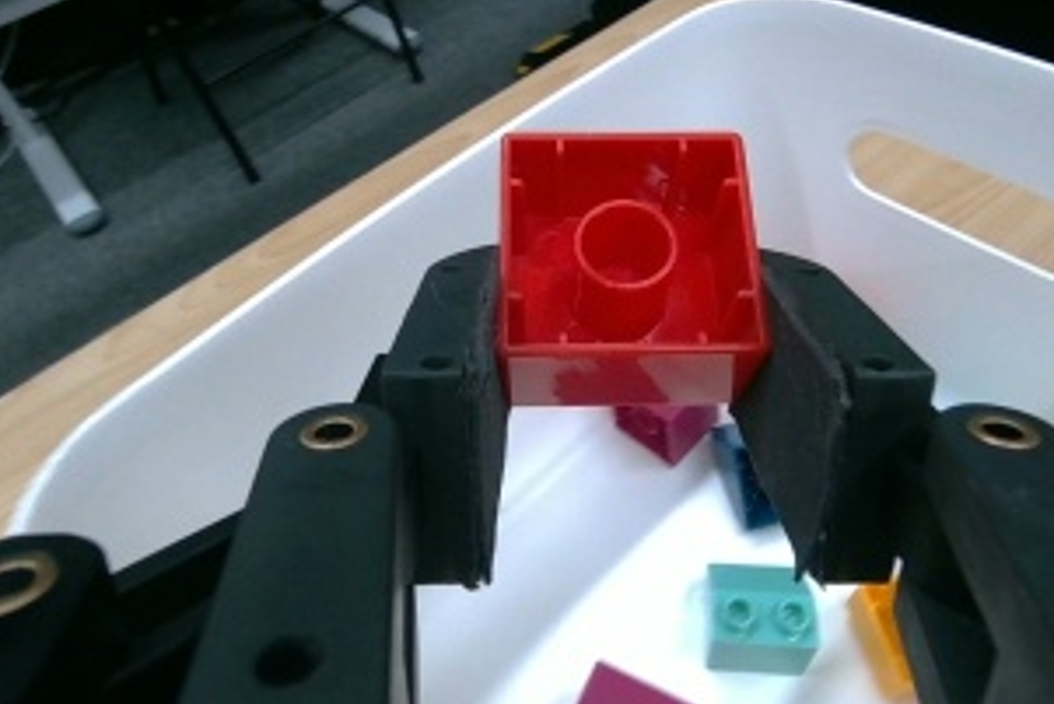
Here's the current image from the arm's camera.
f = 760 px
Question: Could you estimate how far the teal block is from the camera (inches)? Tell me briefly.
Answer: 9.1 inches.

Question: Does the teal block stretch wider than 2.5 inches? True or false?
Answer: false

